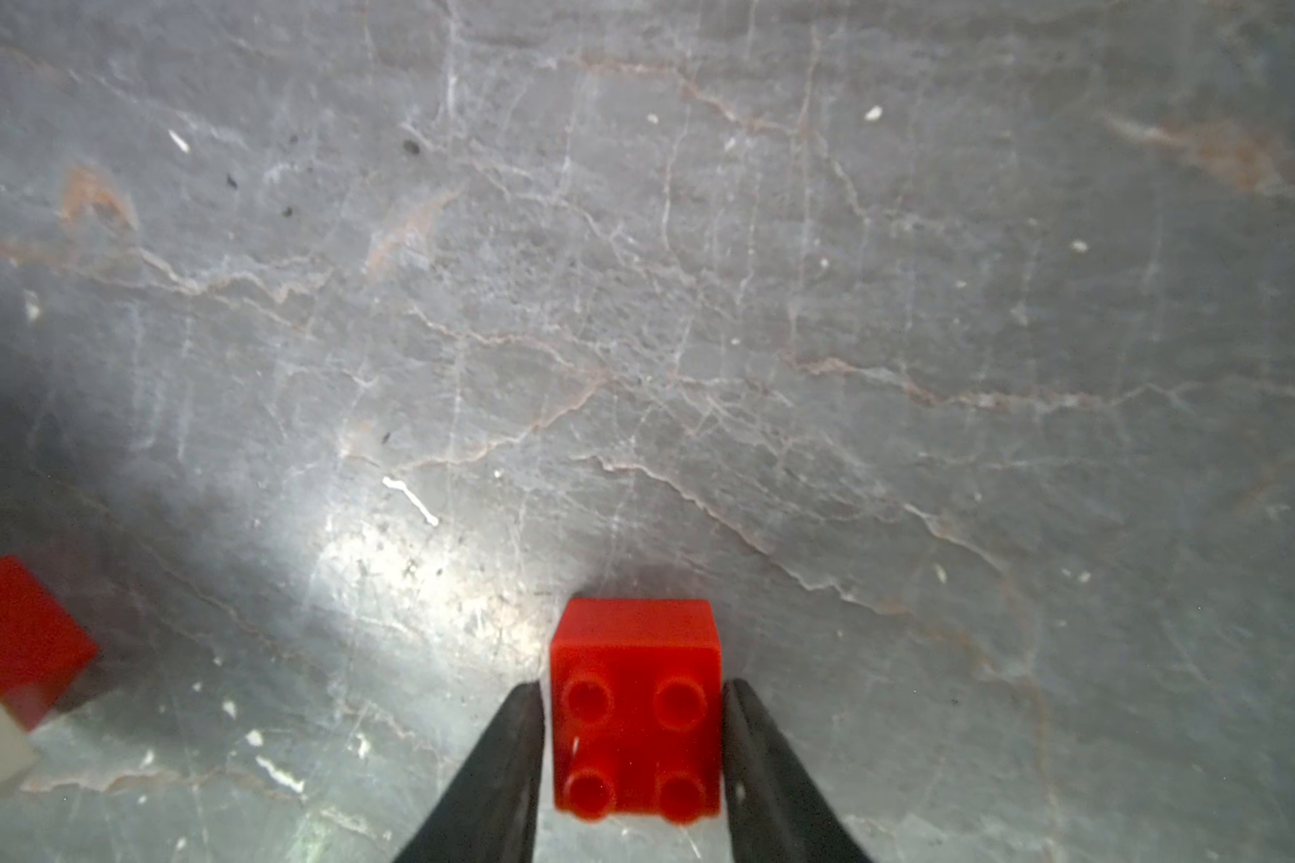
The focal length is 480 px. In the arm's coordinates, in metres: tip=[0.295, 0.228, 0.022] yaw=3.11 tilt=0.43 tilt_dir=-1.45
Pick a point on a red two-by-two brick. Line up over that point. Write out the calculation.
Red two-by-two brick: pixel (636, 651)
Going straight down, the gripper lands at: (632, 706)
Gap right in the image ≈ 0.001 m
Gap up in the image ≈ 0.014 m
Image right, in the arm's axes = (cos(yaw), sin(yaw)) = (cos(3.11), sin(3.11)) = (-1.000, 0.032)
Image up, in the arm's axes = (-sin(yaw), cos(yaw)) = (-0.032, -1.000)
Move = gap right * image right + gap up * image up = 0.001 * (-1.000, 0.032) + 0.014 * (-0.032, -1.000) = (-0.001, -0.014) m
Goal = tip + move = (0.295, 0.228) + (-0.001, -0.014) = (0.294, 0.214) m
Distance to move = sqrt((-0.001)^2 + (-0.014)^2) = 0.014 m
Lined up before moving (within 0.02 m)? 0.014 < 0.02, so yes
